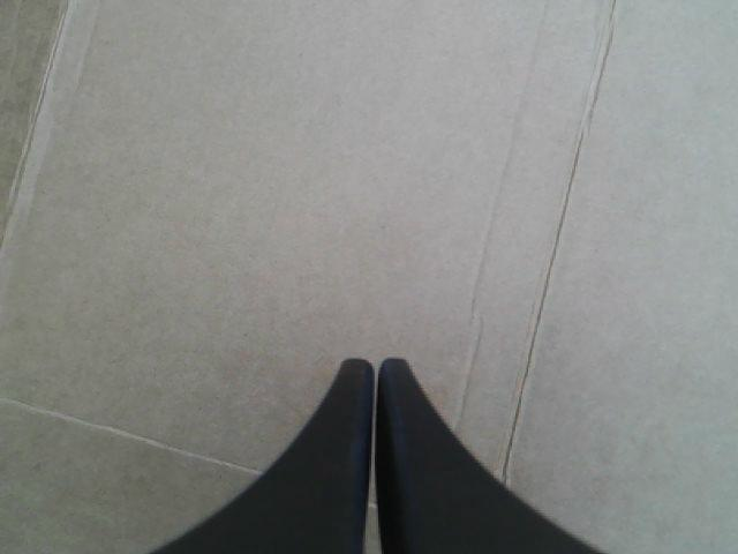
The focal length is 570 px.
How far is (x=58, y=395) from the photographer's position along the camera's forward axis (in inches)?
7.99

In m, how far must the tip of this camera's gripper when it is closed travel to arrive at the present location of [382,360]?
0.067

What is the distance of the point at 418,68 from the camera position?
194mm

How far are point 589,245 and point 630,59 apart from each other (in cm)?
6.1

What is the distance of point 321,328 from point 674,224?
0.117 m

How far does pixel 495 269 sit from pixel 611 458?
0.222 feet

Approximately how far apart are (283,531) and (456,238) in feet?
0.446

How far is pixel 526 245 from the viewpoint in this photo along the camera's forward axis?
18.5 cm

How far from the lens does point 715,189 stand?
17.9cm

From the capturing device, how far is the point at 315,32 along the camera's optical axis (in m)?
0.199

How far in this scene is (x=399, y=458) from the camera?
0.268 feet

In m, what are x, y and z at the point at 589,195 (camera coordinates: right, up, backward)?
(0.071, 0.017, -0.183)

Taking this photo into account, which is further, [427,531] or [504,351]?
[504,351]

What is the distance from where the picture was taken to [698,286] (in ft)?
0.582

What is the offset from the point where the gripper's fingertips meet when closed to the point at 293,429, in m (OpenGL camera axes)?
(-0.026, -0.028, -0.069)

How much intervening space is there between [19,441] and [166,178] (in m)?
0.107

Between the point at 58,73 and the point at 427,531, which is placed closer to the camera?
the point at 427,531

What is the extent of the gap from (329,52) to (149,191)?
3.15 inches

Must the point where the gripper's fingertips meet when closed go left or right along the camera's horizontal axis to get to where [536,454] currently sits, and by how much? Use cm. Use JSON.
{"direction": "right", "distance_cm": 5.2}

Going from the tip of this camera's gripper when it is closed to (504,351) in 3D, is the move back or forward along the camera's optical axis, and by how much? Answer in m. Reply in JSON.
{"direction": "forward", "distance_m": 0.062}

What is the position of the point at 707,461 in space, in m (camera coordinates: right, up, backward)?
(0.103, -0.064, -0.174)

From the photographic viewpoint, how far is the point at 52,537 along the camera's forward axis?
200 millimetres

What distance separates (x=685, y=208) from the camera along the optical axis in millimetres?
180

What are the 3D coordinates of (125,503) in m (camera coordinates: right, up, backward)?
(-0.083, -0.087, -0.197)

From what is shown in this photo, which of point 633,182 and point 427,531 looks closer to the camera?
point 427,531
